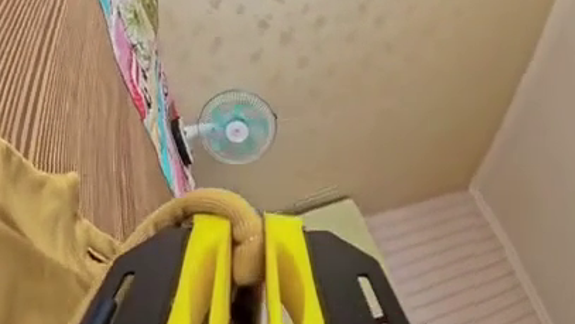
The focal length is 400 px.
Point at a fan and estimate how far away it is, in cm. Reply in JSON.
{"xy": [236, 126], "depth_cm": 208.7}
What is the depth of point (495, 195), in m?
3.631
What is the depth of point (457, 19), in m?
2.215
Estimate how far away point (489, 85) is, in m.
2.795
